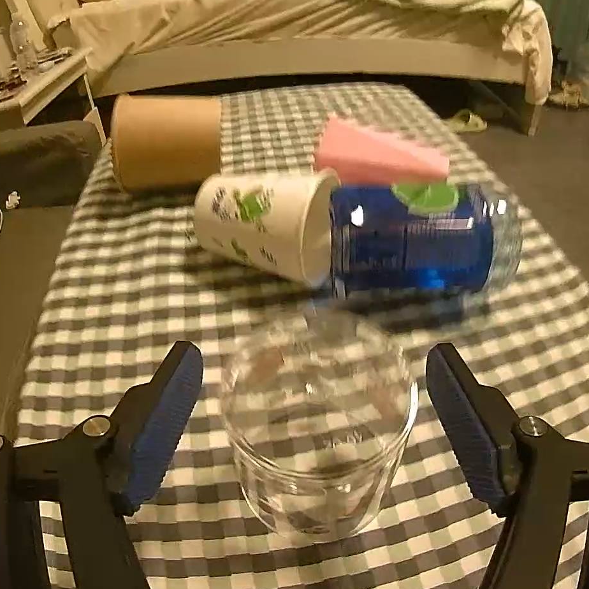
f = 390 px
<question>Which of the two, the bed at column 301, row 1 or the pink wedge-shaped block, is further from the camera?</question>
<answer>bed</answer>
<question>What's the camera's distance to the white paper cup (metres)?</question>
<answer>0.22</answer>
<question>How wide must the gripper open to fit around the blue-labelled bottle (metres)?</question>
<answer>0.06</answer>
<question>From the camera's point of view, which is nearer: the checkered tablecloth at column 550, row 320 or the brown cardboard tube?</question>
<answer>checkered tablecloth</answer>
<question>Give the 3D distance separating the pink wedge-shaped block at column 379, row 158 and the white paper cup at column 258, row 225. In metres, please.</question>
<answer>0.10</answer>
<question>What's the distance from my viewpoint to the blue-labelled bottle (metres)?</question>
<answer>0.20</answer>
